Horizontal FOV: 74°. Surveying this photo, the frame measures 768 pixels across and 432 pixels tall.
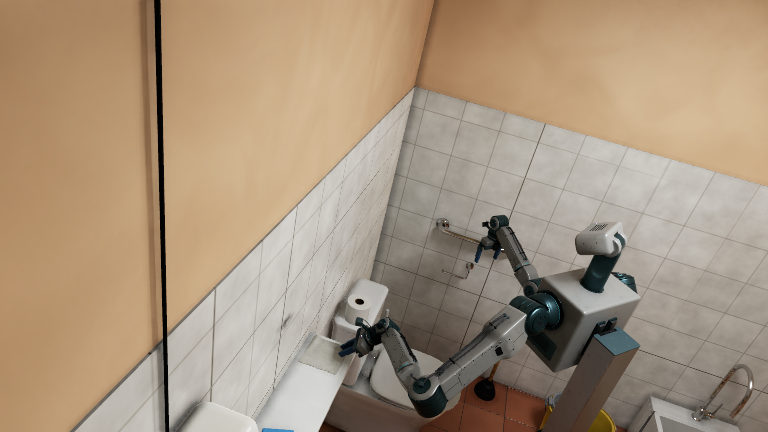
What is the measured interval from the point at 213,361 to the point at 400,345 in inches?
28.07

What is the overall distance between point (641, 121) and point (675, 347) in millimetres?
1327

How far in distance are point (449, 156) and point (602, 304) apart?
1291 millimetres

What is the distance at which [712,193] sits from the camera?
243.4 centimetres

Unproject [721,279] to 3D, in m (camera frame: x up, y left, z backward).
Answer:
(-0.323, -1.714, -2.607)

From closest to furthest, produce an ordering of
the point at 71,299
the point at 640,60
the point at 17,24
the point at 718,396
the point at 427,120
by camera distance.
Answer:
the point at 17,24 < the point at 71,299 < the point at 640,60 < the point at 427,120 < the point at 718,396

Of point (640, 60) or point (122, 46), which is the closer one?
point (122, 46)

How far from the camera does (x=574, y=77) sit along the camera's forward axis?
7.814 ft

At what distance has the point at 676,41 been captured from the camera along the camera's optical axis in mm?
2205

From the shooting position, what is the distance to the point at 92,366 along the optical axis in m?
0.741

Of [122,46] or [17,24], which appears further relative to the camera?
[122,46]

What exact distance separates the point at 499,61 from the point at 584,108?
0.459 m

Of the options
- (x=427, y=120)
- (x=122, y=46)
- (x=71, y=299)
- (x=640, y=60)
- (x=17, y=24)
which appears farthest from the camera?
(x=427, y=120)

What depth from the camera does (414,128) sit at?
270.3cm

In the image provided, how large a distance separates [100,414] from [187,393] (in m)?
0.299

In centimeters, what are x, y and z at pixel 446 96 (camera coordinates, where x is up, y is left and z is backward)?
(60.1, -31.4, -258.1)

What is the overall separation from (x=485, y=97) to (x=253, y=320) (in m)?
1.696

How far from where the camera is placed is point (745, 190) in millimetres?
2388

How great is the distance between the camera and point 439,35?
2.465 metres

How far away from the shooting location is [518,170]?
264.8 centimetres

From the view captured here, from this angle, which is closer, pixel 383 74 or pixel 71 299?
pixel 71 299

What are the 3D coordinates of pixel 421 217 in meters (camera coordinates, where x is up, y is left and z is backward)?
(-0.009, -0.214, -2.929)

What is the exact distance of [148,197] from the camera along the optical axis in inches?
29.28
